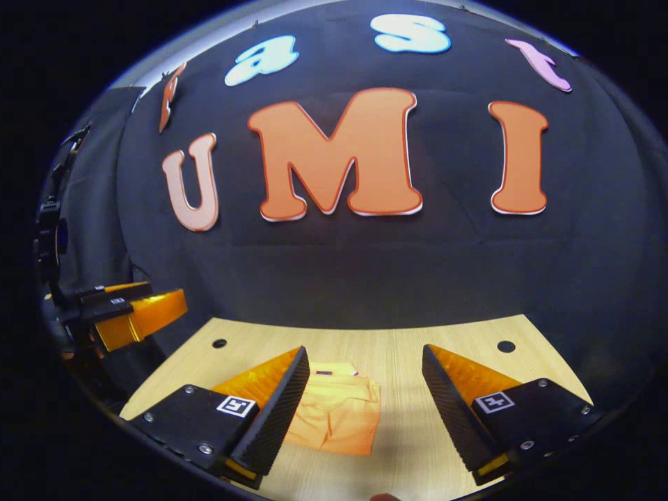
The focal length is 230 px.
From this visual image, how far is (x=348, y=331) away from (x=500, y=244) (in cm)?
47.6

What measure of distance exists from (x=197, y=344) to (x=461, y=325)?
0.83 metres

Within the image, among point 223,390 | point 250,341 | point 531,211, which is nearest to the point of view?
point 223,390

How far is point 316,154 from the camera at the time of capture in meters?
0.41

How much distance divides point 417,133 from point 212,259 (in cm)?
63.0

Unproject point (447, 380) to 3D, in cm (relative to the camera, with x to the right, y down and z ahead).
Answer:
(5.7, 7.7, 8.6)

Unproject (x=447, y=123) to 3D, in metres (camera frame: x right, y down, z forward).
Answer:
(0.211, -0.286, 0.327)

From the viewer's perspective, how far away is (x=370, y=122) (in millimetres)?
360

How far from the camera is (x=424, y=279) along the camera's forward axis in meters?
0.48

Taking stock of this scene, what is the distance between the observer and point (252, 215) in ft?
1.65

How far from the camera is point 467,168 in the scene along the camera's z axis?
35.8cm

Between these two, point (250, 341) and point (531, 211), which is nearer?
point (531, 211)

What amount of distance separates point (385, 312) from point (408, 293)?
87 mm

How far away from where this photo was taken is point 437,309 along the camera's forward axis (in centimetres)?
51.4

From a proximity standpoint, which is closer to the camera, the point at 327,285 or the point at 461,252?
the point at 461,252

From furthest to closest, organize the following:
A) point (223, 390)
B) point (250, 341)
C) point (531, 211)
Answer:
point (250, 341) → point (531, 211) → point (223, 390)

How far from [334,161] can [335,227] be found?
0.16 metres

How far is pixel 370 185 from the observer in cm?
41.6

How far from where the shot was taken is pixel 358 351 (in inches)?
20.08

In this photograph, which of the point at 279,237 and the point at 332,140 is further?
the point at 279,237

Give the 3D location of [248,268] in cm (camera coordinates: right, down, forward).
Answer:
(-23.2, 5.5, 57.3)

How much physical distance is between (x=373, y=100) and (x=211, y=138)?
0.40 metres

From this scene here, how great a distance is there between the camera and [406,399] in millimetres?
339
